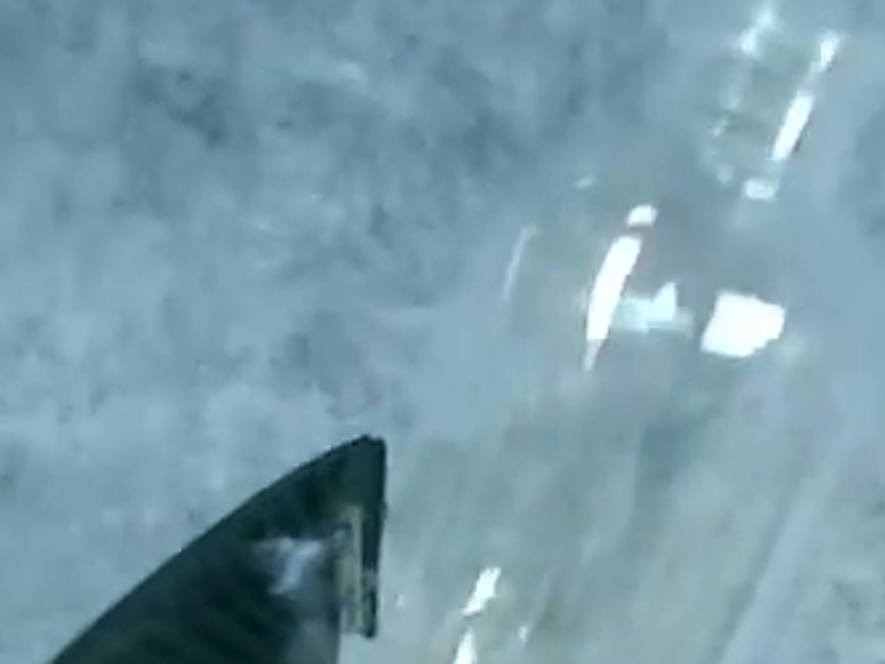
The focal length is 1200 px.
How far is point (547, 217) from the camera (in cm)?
13.2
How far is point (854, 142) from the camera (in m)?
0.127
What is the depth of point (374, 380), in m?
0.142
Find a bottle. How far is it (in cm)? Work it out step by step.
Position in the image: (582, 566)
Opposite edges: (498, 429), (804, 569)
Span in pixels = √((804 − 498)² + (569 − 429)²) = 337 px
Actual span ≈ 4.3 cm
Depth = focal length × actual span / span in pixels = 1200 × 4.3 / 337 = 15.3 cm
